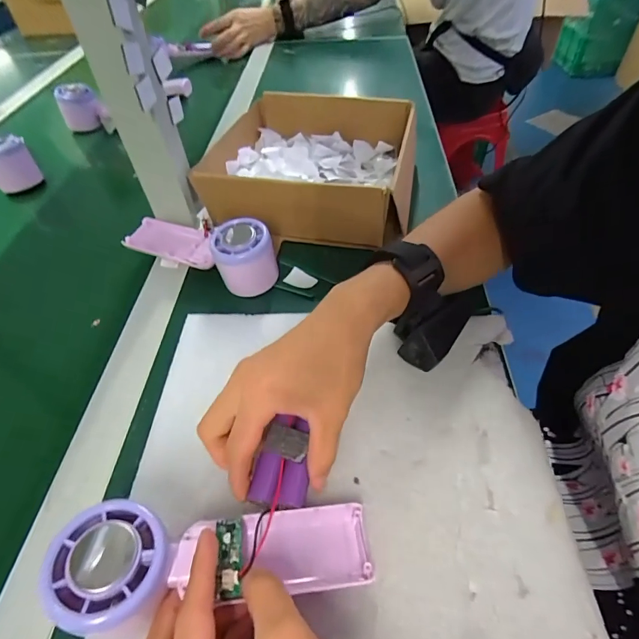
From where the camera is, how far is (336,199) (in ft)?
1.271

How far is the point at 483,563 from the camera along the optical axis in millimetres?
235

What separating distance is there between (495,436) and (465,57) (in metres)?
1.124

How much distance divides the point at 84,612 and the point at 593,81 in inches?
115.48

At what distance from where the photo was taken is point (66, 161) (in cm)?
67.9

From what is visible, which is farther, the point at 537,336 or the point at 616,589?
the point at 537,336

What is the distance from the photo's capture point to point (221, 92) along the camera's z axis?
84.7cm

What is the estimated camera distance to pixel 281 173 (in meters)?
0.483

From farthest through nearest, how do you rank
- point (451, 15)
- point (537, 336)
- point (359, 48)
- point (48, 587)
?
point (451, 15)
point (359, 48)
point (537, 336)
point (48, 587)

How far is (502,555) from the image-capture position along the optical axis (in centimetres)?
23.6

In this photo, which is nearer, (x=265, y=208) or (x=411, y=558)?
(x=411, y=558)

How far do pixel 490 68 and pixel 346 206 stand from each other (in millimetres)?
1004

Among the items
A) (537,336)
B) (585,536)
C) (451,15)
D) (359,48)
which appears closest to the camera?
(585,536)

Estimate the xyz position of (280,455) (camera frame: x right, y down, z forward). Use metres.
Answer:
(-0.026, 0.089, 0.263)

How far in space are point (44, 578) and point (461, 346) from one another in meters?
0.307

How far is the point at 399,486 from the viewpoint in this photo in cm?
26.8

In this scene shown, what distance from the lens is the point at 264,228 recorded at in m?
0.376

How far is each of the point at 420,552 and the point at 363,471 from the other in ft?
0.192

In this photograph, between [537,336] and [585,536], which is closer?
[585,536]

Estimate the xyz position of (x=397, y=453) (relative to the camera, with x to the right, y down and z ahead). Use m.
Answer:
(0.055, 0.093, 0.282)

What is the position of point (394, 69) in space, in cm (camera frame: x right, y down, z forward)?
(16.5, -55.0, 88.8)

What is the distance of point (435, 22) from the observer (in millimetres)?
1211

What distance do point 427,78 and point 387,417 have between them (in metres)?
1.154
